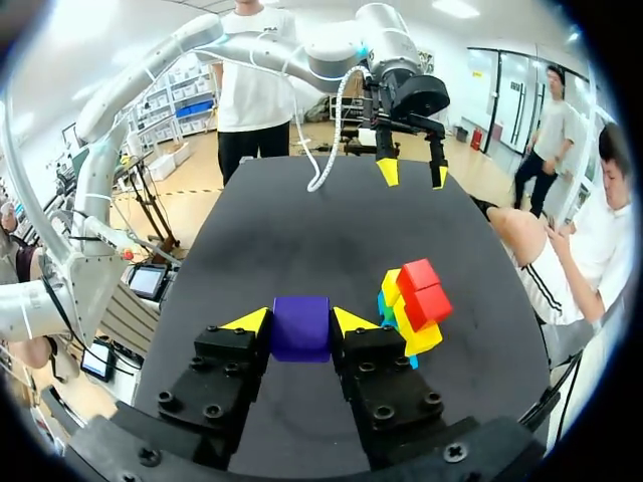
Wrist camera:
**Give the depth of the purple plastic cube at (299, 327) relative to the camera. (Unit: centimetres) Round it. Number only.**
10

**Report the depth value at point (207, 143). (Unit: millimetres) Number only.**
3255

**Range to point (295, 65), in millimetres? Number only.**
362

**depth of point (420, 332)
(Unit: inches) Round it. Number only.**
6

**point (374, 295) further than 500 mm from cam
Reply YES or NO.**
NO.

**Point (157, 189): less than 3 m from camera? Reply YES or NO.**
YES.

